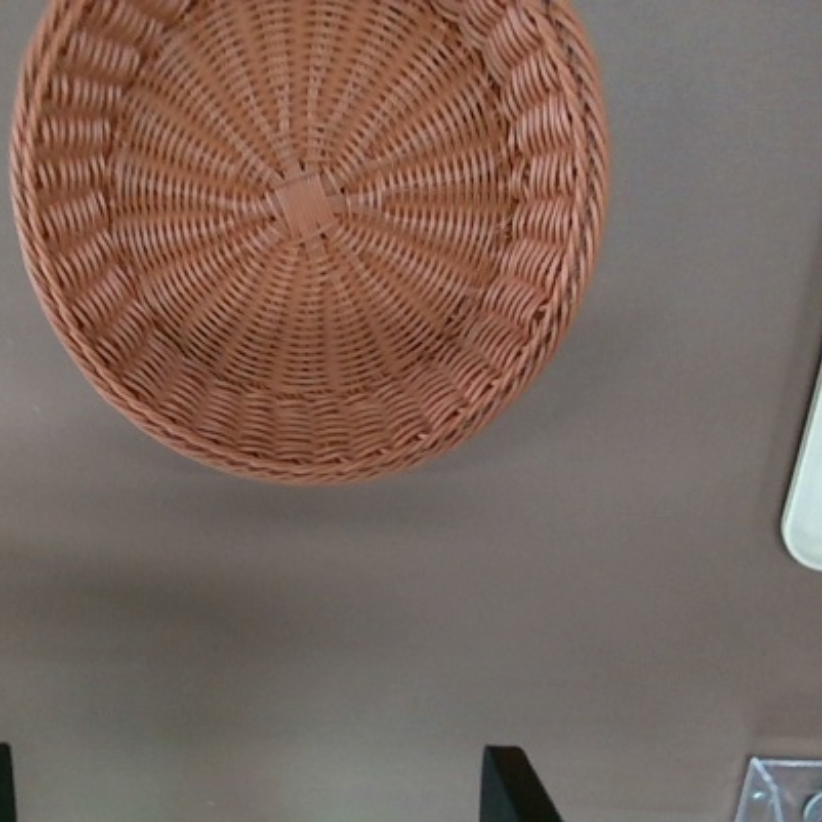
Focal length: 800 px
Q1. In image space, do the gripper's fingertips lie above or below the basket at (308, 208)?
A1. In the image, the gripper's fingertips are below the basket at (308, 208).

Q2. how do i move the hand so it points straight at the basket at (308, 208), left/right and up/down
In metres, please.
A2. Adjust 0.011m right and 0.166m up.

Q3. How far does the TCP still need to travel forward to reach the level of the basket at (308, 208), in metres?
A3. About 0.304m along the axis.

